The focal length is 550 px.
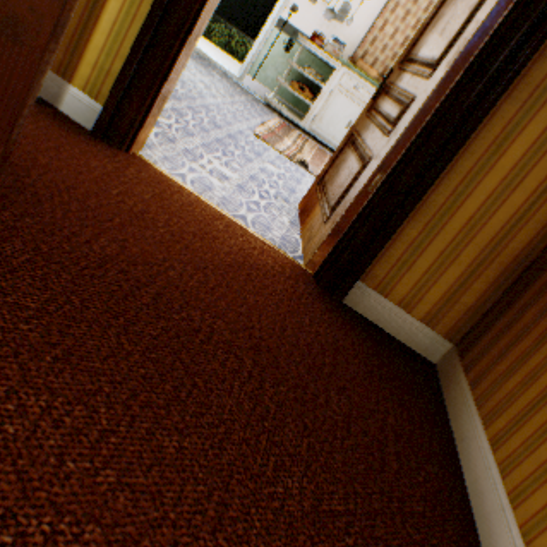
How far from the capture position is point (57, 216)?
209 centimetres

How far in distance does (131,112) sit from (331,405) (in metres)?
1.91

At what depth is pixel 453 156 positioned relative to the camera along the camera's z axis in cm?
276

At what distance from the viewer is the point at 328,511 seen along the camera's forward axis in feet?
5.23

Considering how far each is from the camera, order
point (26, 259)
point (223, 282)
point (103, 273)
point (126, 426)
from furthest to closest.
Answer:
point (223, 282)
point (103, 273)
point (26, 259)
point (126, 426)

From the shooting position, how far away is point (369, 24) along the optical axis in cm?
819

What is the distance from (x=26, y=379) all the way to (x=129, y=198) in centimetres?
142

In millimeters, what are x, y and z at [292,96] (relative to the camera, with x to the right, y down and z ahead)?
(286, -2745, 8673)

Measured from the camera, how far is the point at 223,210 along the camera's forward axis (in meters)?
3.28

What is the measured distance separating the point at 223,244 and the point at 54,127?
104cm

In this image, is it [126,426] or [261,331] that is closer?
[126,426]

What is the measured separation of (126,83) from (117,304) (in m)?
1.53

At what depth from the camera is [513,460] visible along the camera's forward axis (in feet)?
6.74

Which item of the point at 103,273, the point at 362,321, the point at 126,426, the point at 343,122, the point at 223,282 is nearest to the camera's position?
the point at 126,426

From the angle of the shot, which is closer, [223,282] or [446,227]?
[223,282]

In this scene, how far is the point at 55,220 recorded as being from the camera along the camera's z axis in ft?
6.77

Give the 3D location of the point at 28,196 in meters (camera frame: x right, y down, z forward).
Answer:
(-0.94, -0.29, 2.09)

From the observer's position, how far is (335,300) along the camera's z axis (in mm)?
3092

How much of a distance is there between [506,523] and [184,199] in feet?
7.06

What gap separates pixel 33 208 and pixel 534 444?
205 cm

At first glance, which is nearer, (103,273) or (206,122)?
(103,273)

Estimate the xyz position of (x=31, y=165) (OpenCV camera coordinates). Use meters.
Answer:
(-1.02, -0.45, 2.32)

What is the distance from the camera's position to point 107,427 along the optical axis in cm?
137
